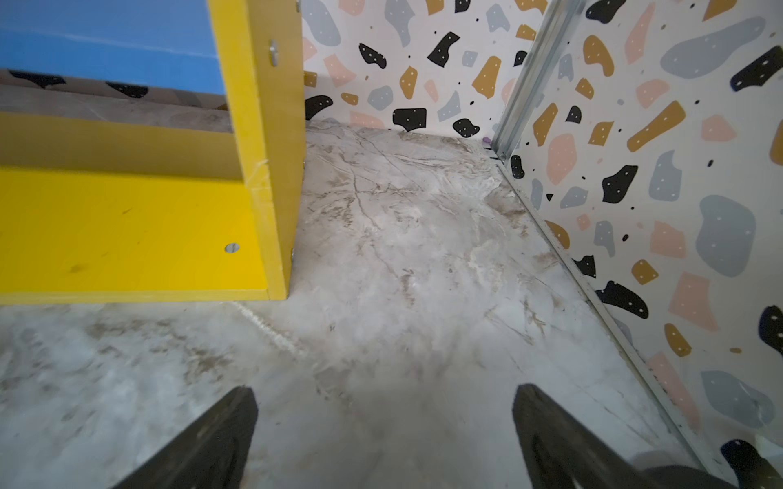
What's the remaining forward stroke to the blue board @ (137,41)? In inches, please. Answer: 2.0
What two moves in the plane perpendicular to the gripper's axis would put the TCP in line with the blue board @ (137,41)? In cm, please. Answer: left: 8.7; up: 10.4
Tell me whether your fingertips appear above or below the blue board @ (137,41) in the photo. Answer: below
